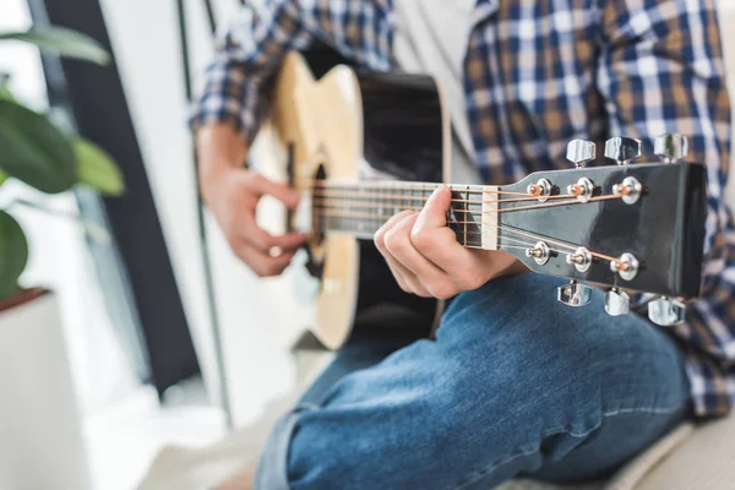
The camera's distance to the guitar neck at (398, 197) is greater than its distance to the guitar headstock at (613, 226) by 0.194 m.
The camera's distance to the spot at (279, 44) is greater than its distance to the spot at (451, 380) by 0.409 m.
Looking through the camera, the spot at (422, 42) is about 1.068 m away.
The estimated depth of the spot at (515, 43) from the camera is 0.972 m.
